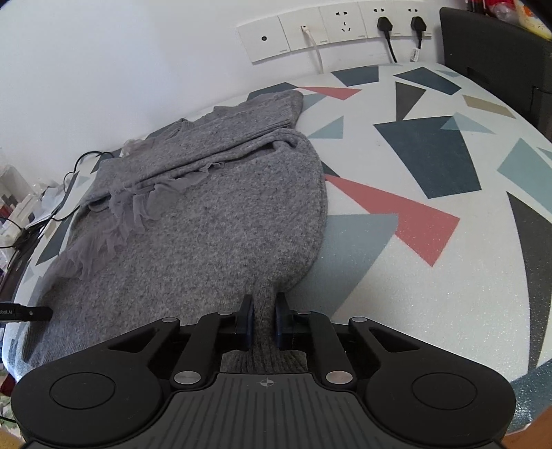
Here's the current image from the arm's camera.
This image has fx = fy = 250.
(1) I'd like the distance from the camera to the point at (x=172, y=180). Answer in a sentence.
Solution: From the viewpoint of this photo, the point at (x=172, y=180) is 30.5 cm away.
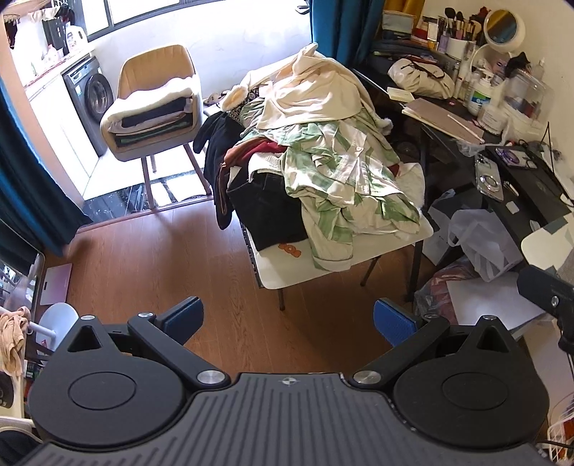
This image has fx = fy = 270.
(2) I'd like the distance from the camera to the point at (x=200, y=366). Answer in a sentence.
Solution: From the viewpoint of this photo, the point at (x=200, y=366) is 6.4 cm away.
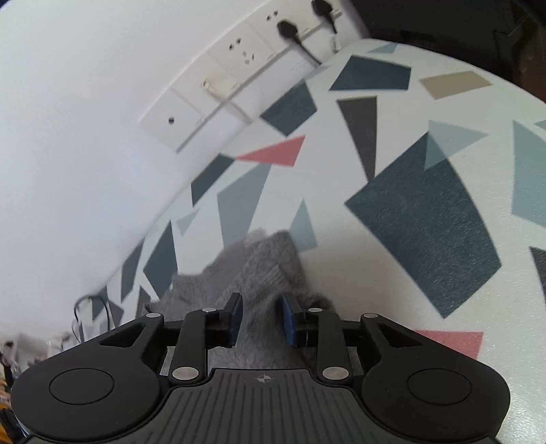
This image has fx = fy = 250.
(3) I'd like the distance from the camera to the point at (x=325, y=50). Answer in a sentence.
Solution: From the viewpoint of this photo, the point at (x=325, y=50) is 37.7 cm away.
